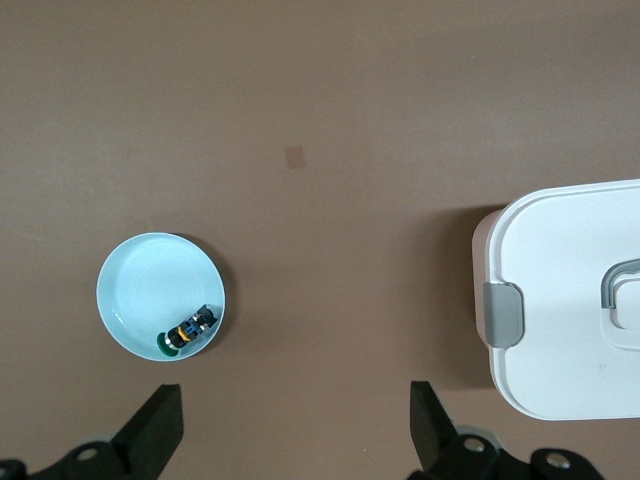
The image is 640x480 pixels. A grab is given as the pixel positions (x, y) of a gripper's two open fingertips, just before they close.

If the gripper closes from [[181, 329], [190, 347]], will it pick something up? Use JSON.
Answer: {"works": false, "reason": "too_narrow"}

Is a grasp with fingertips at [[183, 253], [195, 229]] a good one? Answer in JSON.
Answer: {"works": true}

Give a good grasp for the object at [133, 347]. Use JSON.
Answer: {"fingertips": [[174, 318], [196, 358]]}

